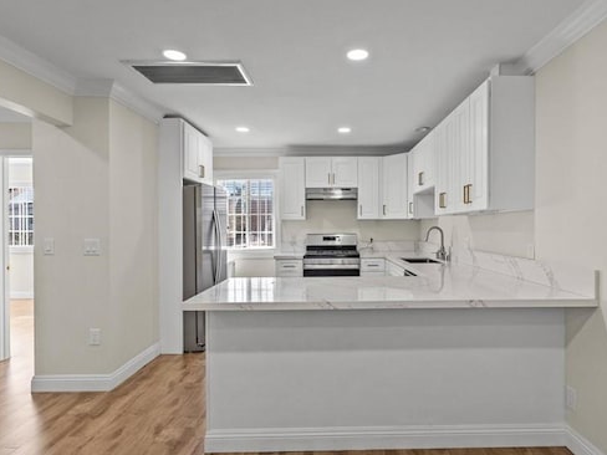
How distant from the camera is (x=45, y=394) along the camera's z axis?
338 cm

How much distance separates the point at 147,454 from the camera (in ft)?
7.99

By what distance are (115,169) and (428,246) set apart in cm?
381

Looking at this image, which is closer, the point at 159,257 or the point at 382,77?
the point at 382,77

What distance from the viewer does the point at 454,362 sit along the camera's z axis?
7.74 feet

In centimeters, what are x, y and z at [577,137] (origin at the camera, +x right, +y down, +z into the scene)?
(150, -50, 217)

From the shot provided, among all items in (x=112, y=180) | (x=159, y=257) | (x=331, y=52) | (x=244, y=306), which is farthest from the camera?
(x=159, y=257)

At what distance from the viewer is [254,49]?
261cm

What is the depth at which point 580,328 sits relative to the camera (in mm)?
2185

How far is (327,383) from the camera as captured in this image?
239cm

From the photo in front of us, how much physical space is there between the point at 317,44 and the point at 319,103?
4.03 ft

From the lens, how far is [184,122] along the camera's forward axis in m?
4.39

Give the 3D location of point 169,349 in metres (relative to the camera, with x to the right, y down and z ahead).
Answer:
(-1.35, 1.25, 4.38)

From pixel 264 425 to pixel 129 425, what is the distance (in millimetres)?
1000

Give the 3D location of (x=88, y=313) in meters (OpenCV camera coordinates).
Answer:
(-1.69, 0.68, 3.43)

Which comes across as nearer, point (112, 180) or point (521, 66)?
point (521, 66)

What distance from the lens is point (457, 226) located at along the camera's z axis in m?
4.43

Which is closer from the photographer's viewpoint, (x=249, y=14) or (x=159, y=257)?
(x=249, y=14)

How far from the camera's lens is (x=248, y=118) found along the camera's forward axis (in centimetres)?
429

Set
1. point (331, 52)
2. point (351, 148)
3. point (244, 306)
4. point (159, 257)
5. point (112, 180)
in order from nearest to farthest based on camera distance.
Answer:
1. point (244, 306)
2. point (331, 52)
3. point (112, 180)
4. point (159, 257)
5. point (351, 148)

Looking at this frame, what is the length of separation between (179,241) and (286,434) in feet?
8.32

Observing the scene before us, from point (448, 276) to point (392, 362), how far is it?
1.15m

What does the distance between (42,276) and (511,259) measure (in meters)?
3.61
